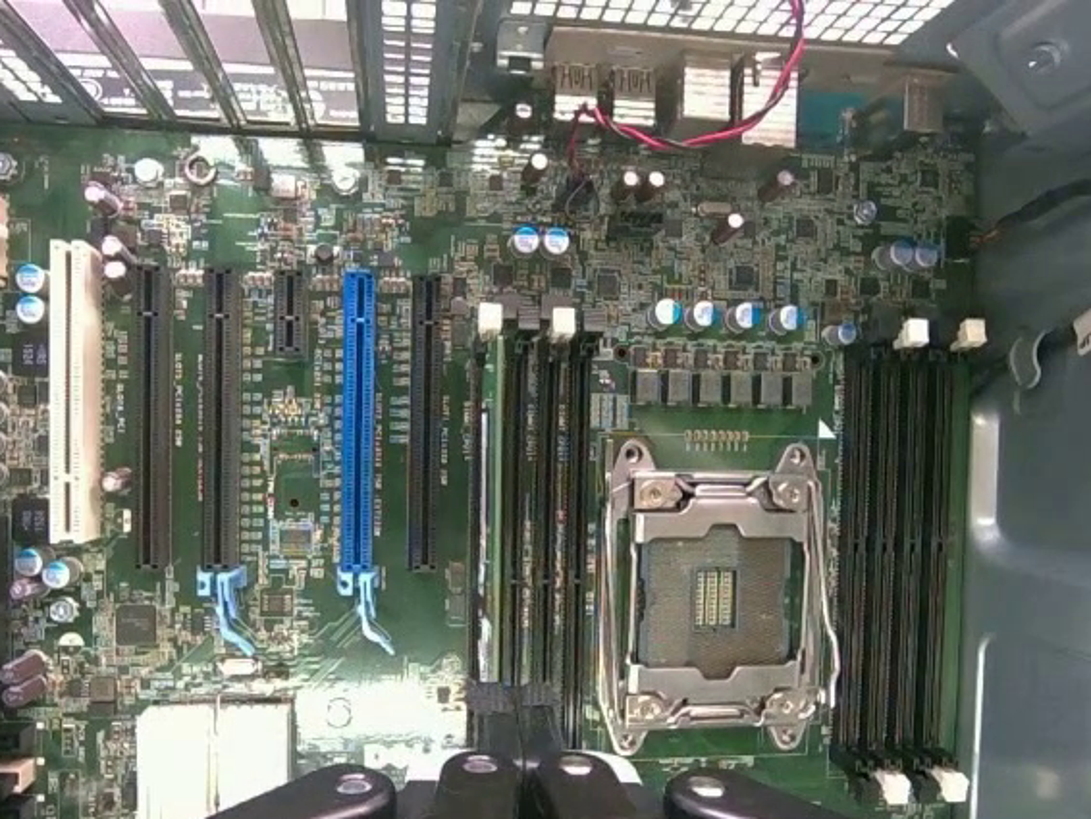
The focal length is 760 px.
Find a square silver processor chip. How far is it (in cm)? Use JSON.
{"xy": [205, 756], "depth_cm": 22.8}
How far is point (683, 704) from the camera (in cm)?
24.8
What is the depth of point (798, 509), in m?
0.25
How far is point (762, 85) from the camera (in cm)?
21.8
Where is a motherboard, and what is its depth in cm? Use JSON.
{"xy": [369, 434], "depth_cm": 23.2}
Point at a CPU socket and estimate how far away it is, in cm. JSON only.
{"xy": [716, 627], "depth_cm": 24.9}
